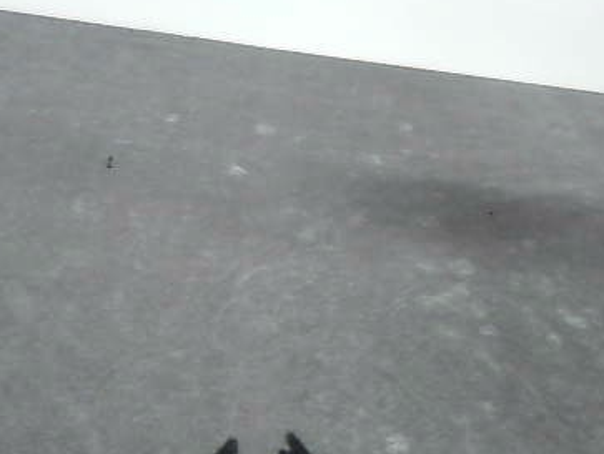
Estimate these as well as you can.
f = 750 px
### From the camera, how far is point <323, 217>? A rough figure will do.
17 in.

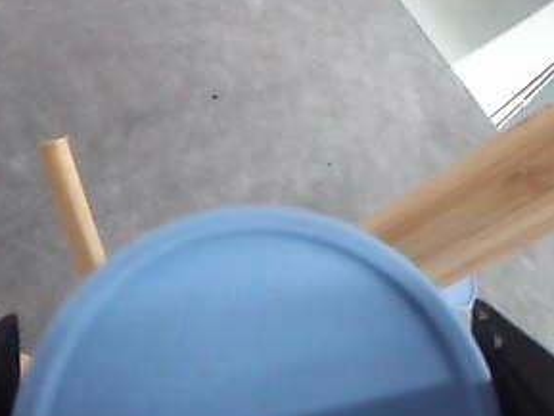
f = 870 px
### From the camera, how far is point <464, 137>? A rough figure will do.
34 in.

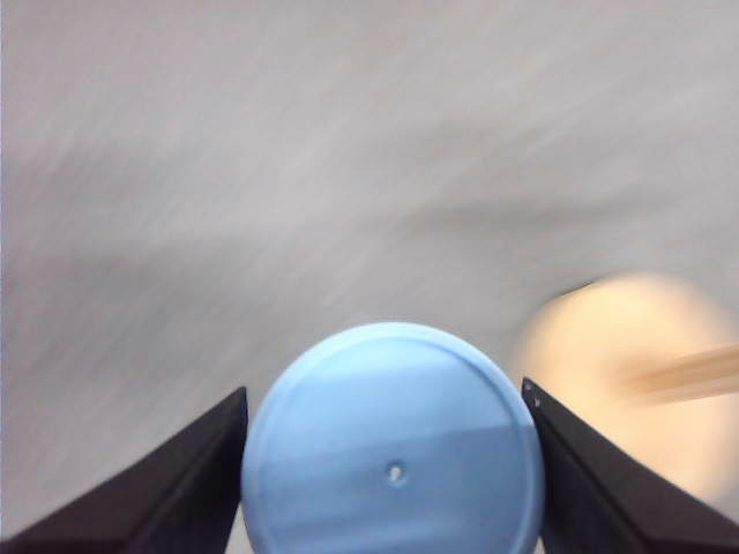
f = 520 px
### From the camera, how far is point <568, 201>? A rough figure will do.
16 in.

